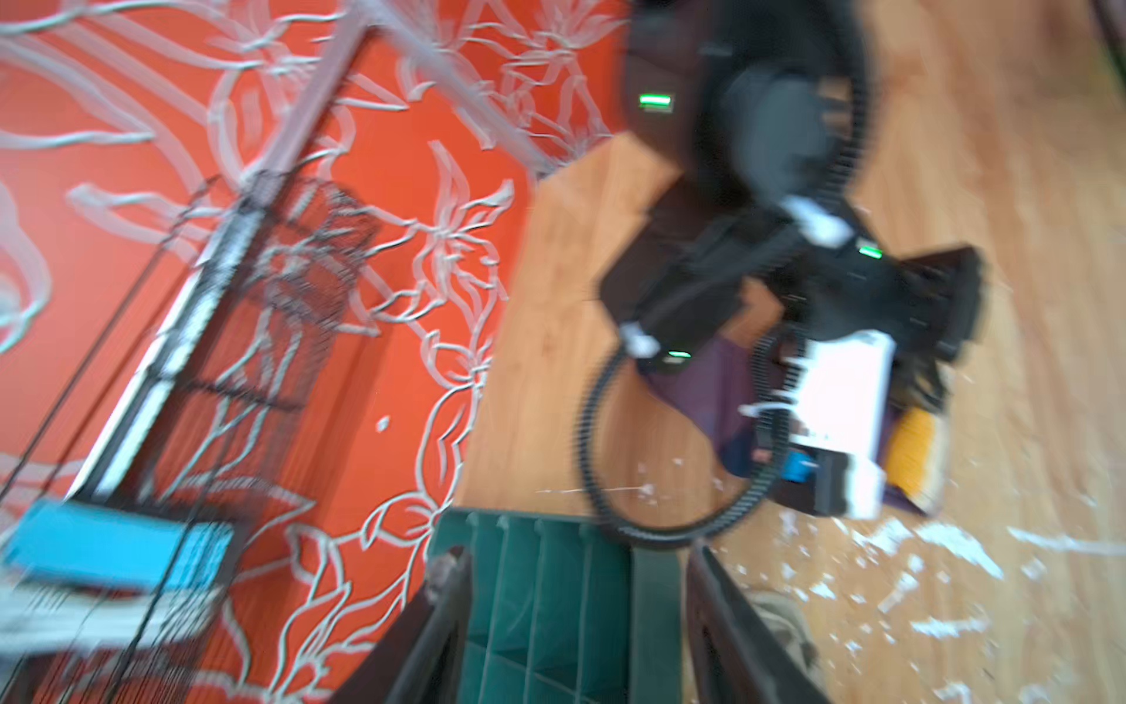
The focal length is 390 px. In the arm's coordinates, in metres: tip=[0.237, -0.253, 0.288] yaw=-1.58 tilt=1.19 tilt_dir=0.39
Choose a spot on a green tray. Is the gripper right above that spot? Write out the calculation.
Green tray: pixel (535, 597)
Where the gripper would land: (861, 587)
Error right in the picture ≈ -0.255 m
Error up in the picture ≈ -0.001 m
Picture right, in the arm's axes = (cos(yaw), sin(yaw)) = (cos(-1.58), sin(-1.58)) = (-0.009, -1.000)
Picture up, in the arm's axes = (-sin(yaw), cos(yaw)) = (1.000, -0.009)
Move = error right × picture right + error up × picture up = -0.255 × (-0.009, -1.000) + (-0.001) × (1.000, -0.009) = (0.001, 0.255) m
Target = tip + move = (0.237, -0.253) + (0.001, 0.255) = (0.238, 0.002) m
Length of the move = √(0.001² + 0.255²) = 0.255 m
Lined up (within 0.02 m)? 0.255 ≥ 0.02, so no
